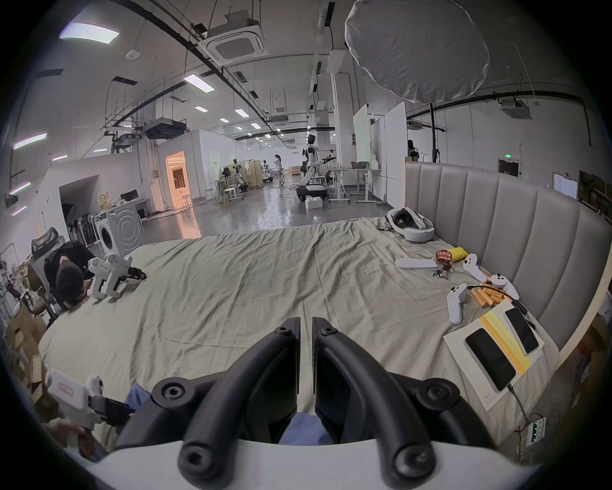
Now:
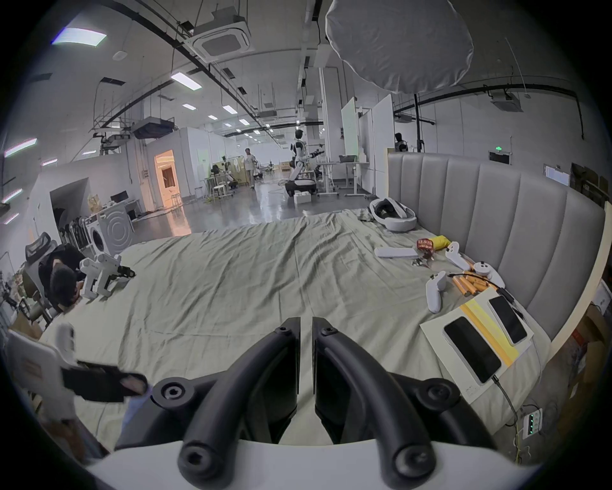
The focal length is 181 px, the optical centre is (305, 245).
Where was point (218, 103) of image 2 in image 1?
[230, 106]
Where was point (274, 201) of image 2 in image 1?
[284, 205]
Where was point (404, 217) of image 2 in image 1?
[422, 227]
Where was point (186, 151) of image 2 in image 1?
[198, 153]
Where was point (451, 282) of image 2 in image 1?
[470, 294]
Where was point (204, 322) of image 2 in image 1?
[225, 332]
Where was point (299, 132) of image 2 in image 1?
[312, 137]
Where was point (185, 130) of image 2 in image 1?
[197, 132]
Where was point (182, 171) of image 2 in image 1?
[192, 172]
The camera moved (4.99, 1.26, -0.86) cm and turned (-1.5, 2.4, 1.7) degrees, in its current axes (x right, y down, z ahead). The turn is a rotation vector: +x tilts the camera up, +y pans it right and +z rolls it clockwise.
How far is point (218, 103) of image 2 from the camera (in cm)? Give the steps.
Match in image 1: (230, 106)
Lens distortion: too large to triangulate
Estimated depth ≈ 511.4 cm
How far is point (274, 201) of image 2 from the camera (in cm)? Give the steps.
Match in image 1: (284, 205)
Lens distortion: small
Without the rotation = (284, 205) rotated by (1.5, -2.4, -1.7) degrees = (275, 201)
Parallax in x = 275 - 274 = 1 px, too small to triangulate
Estimated depth ≈ 406.7 cm
